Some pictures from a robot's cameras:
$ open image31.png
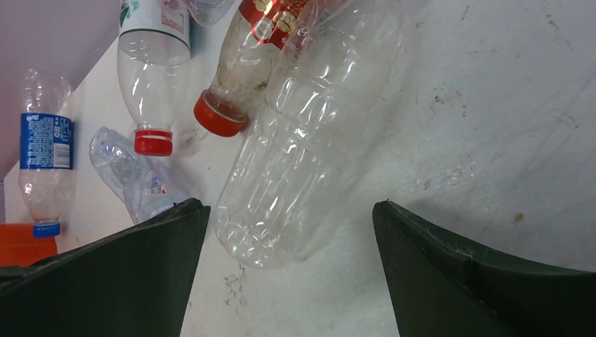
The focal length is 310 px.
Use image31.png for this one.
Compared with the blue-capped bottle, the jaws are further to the right in the image.
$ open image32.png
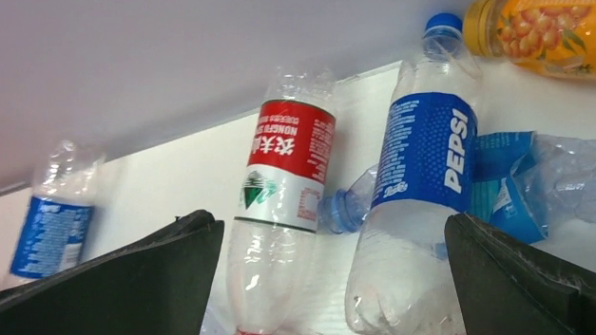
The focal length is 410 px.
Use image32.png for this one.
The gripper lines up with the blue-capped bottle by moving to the right.
